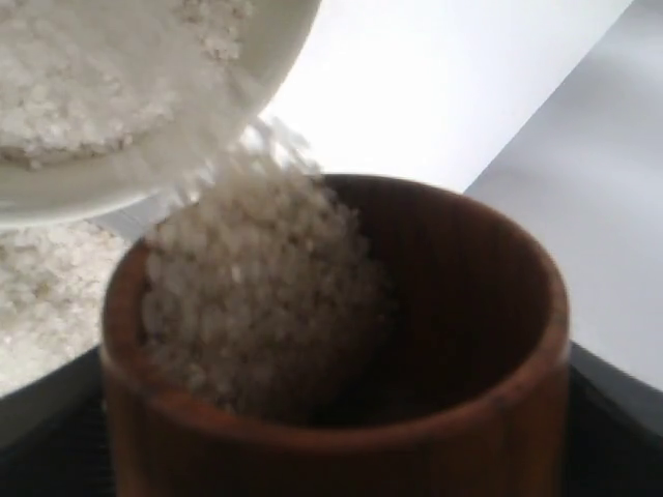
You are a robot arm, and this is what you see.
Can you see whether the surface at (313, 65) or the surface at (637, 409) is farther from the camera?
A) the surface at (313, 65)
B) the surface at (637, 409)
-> A
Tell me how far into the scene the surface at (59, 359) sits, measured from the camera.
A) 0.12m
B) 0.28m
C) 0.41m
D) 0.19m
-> D
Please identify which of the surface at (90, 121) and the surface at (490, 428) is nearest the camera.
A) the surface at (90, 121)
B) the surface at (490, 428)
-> B
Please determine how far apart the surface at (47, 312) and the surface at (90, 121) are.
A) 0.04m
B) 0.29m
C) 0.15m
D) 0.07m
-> D
